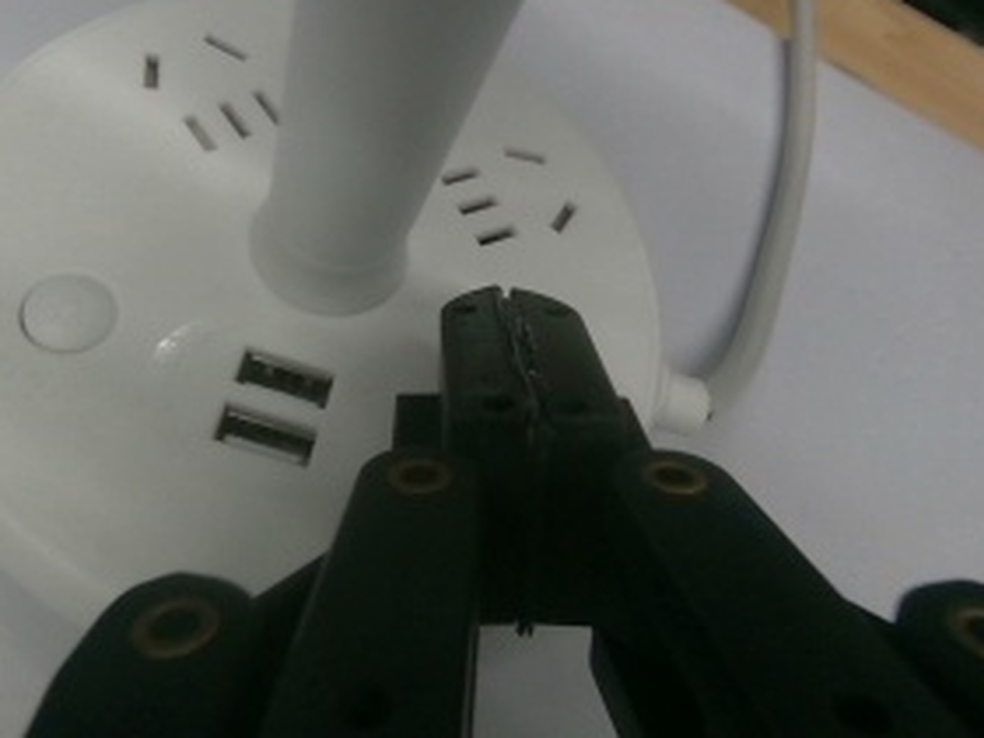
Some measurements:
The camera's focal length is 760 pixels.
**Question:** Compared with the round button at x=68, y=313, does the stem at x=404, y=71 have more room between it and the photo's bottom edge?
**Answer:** yes

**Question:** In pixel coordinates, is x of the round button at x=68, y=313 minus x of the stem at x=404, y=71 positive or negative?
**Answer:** negative

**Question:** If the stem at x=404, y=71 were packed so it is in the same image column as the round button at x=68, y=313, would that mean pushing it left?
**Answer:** yes

